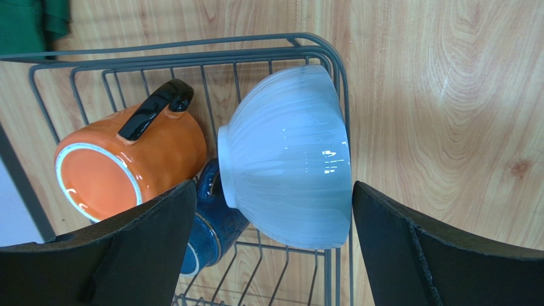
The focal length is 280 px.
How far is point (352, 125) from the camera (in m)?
0.24
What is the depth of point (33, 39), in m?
0.26
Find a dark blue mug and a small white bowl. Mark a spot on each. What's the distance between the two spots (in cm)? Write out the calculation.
Dark blue mug: at (210, 232), depth: about 21.9 cm
Small white bowl: at (287, 156), depth: about 13.4 cm
Gap in the image plane: about 8.3 cm
Depth gap = 21.9 - 13.4 = 8.5 cm
Distance = sqrt(gap in the image plane^2 + depth gap^2) = sqrt(8.3^2 + 8.5^2) = 11.9 cm
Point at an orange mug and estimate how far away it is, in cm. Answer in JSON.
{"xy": [128, 162], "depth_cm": 18.4}
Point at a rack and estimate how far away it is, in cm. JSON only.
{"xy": [191, 46], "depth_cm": 25.3}
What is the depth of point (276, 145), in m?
0.14
